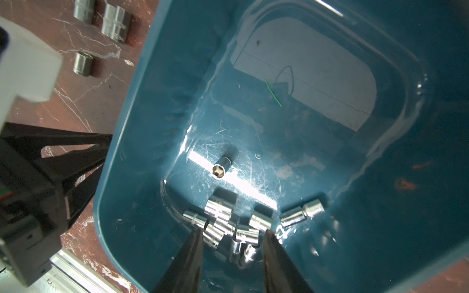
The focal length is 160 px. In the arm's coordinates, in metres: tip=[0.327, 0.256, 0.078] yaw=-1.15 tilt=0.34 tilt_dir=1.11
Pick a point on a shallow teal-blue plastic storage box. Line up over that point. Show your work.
Shallow teal-blue plastic storage box: at (360, 138)
Where the gripper would land: (246, 187)
Gap right in the picture ≈ 0.085 m
Gap up in the picture ≈ 0.048 m
Picture right, in the arm's axes = (cos(yaw), sin(yaw)) = (cos(-1.15), sin(-1.15)) = (0.408, -0.913)
Picture up, in the arm's axes = (-sin(yaw), cos(yaw)) = (0.913, 0.408)
Move = gap right × picture right + gap up × picture up = 0.085 × (0.408, -0.913) + 0.048 × (0.913, 0.408) = (0.079, -0.058) m
New position = tip + move = (0.327, 0.256) + (0.079, -0.058) = (0.406, 0.198) m
Length of the move = √(0.079² + (-0.058)²) = 0.098 m
Lined up before moving (within 0.02 m)? 0.098 ≥ 0.02, so no
